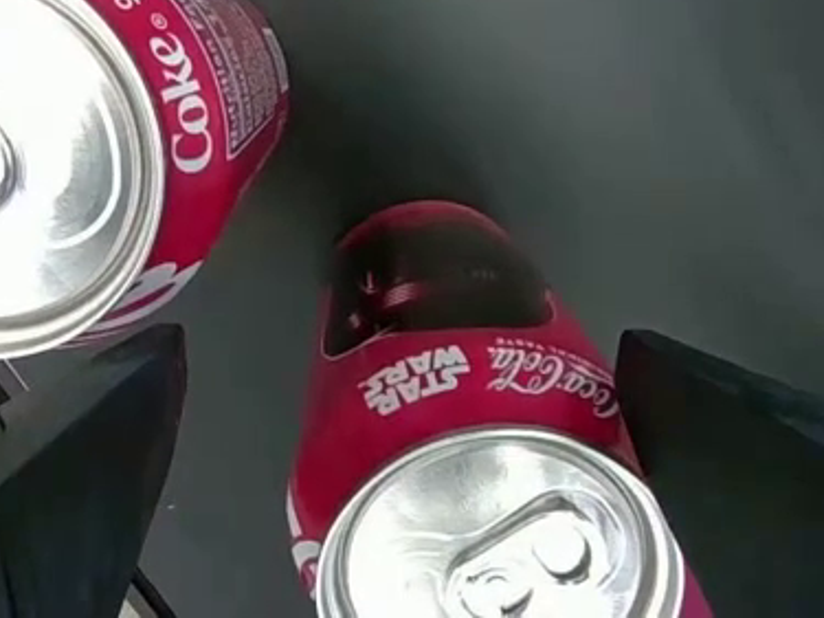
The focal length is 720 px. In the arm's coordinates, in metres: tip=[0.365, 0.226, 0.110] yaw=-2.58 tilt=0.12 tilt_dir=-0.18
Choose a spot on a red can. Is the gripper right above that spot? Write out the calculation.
Red can: pixel (488, 489)
Going straight down, the gripper lands at: (404, 209)
Offset right in the picture ~ 0.012 m
Offset up in the picture ~ -0.018 m
Picture right, in the arm's axes = (cos(yaw), sin(yaw)) = (cos(-2.58), sin(-2.58)) = (-0.846, -0.533)
Picture up, in the arm's axes = (-sin(yaw), cos(yaw)) = (0.533, -0.846)
Move = offset right * picture right + offset up * picture up = 0.012 * (-0.846, -0.533) + (-0.018) * (0.533, -0.846) = (-0.020, 0.009) m
Goal = tip + move = (0.365, 0.226) + (-0.020, 0.009) = (0.345, 0.235) m
Distance to move = sqrt((-0.020)**2 + 0.009**2) = 0.022 m
Lined up (within 0.02 m)? 0.022 >= 0.02, so no
